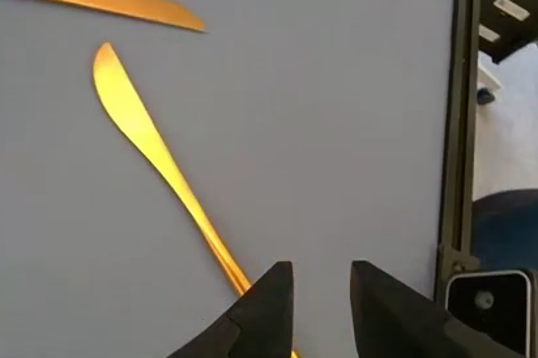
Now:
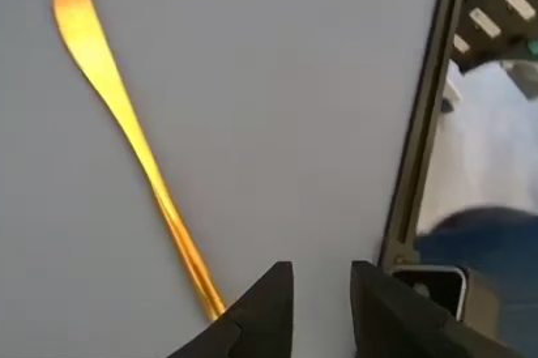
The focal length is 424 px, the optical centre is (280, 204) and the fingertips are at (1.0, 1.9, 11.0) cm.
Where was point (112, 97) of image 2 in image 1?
[152, 152]
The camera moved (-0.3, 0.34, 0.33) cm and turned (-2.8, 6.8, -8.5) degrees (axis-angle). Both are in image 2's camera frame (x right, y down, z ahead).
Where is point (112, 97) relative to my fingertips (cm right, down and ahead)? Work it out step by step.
In image 1: (152, 152)
Lens distortion: small
Corrected for the turn = (152, 152) rotated by (2.8, -6.8, 8.5) degrees = (105, 105)
Shift in y = 105 − 97 = 8 px, too small to triangulate
Estimated depth ≈ 16.5 cm
Right of the camera = (x − centre x) × depth / focal length = (112 − 280) × 16.5 / 424 = -6.5 cm
Down from the camera = (y − centre y) × depth / focal length = (97 − 204) × 16.5 / 424 = -4.2 cm
Offset = (right, down, depth) − fingertips = (-6.5, -4.2, 16.5) − (1.0, 1.9, 11.0) = (-7.5, -6.1, 5.5) cm
Between the fingers? no
